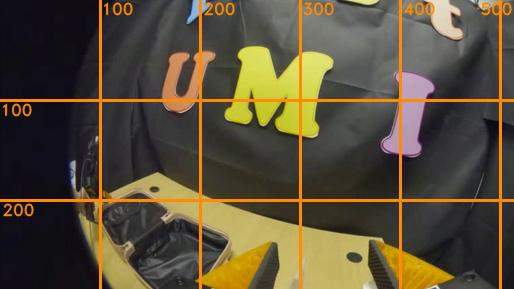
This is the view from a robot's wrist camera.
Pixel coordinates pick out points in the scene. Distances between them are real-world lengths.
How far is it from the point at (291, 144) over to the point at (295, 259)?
42.4 cm

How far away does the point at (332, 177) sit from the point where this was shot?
71.2 cm

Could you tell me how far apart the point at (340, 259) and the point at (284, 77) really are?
70.3 cm

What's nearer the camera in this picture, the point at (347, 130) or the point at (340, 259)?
The point at (340, 259)

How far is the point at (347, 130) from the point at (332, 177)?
19.3 cm

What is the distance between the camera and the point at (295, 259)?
55.9 cm

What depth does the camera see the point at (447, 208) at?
56.7 cm

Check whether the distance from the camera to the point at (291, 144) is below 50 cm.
No

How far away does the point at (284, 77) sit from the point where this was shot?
72.8 cm

